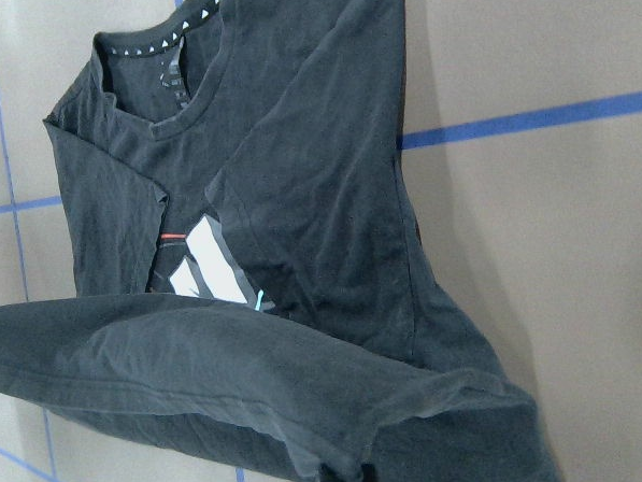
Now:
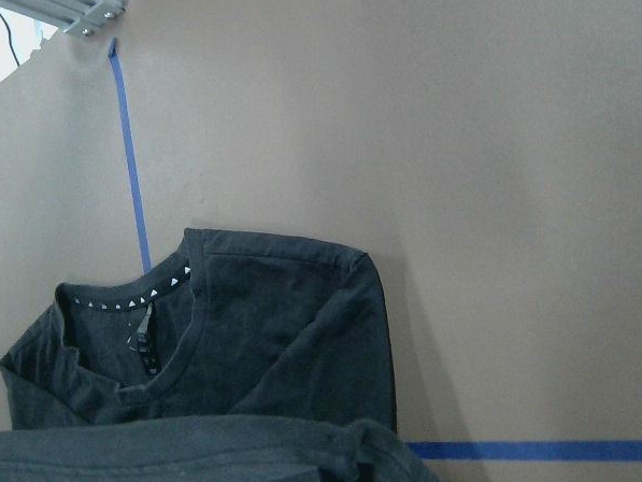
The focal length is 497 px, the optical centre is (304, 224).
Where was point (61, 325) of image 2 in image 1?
[100, 73]
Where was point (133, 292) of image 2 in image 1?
[166, 29]
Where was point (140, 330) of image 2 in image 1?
[172, 63]
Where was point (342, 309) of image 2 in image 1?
[363, 7]
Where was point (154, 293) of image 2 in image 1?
[185, 25]
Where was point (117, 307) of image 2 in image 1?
[151, 49]
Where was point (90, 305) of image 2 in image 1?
[126, 52]
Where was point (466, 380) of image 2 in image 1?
[474, 62]
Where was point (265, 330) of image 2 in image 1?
[288, 46]
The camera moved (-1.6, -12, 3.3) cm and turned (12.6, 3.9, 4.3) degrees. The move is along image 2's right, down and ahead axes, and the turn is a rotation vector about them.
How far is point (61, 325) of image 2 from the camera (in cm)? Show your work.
Same point in image 1: (100, 73)
Lens distortion: small
Corrected for the turn = (100, 73) rotated by (-12.6, -3.9, -4.3) degrees = (61, 200)
Parallax in y = 200 - 325 = -125 px
Pixels from centre = 200 - 224 = -24 px
Depth = (focal length × move down - pixels from centre × move ahead) / parallax = (497 × (-12) - (-24) × 3.3) / (-125) = (-5964 - (-79.2)) / (-125) = -5884.8 / (-125) = 47.1 cm
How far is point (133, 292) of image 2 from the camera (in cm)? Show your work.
Same point in image 1: (166, 29)
Lens distortion: small
Corrected for the turn = (166, 29) rotated by (-12.6, -3.9, -4.3) degrees = (128, 156)
Parallax in y = 156 - 292 = -136 px
Pixels from centre = 156 - 224 = -68 px
Depth = (focal length × move down - pixels from centre × move ahead) / parallax = (497 × (-12) - (-68) × 3.3) / (-136) = (-5964 - (-224.4)) / (-136) = -5739.6 / (-136) = 42.2 cm
